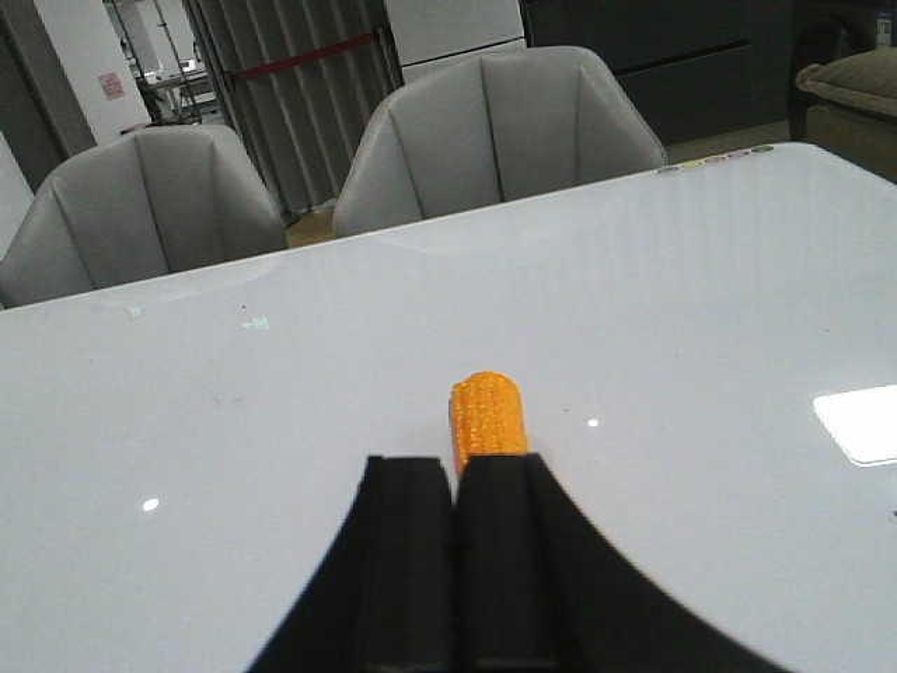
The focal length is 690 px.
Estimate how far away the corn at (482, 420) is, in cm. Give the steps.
Actual span ≈ 4.2 cm
Endpoints: (451, 425), (523, 414)
Span in the image = √((523 − 451)² + (425 − 414)²) = 73 px
Depth = focal length × actual span / span in the image = 690 × 4.2 / 73 = 39.7 cm
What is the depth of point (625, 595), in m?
0.08
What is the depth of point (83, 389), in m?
0.67
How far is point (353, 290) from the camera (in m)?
0.73
